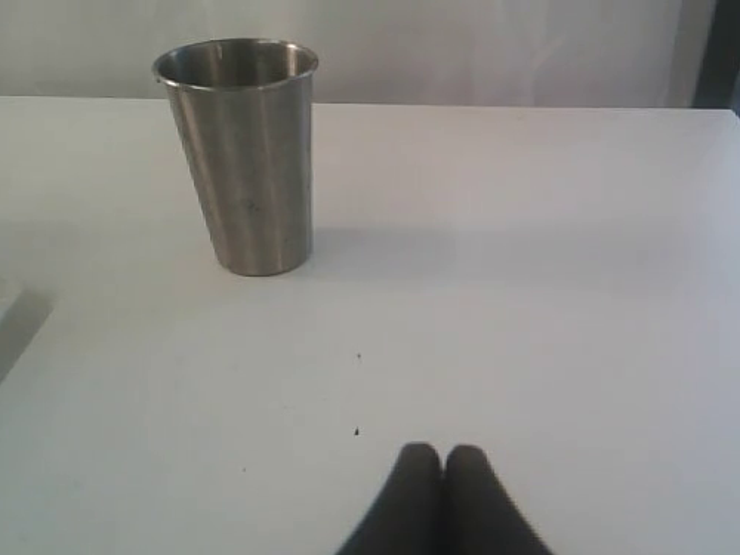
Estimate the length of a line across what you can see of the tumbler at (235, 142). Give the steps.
Real span: about 14.0 cm
Opposite edges: (235, 39), (235, 273)
Span in pixels = 273 - 39 = 234 px
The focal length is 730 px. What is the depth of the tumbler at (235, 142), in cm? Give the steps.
Depth = focal length * real span / span in pixels = 730 * 14.0 / 234 = 43.7 cm
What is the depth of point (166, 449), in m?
0.337
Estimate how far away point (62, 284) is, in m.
0.452
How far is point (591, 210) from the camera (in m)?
0.534
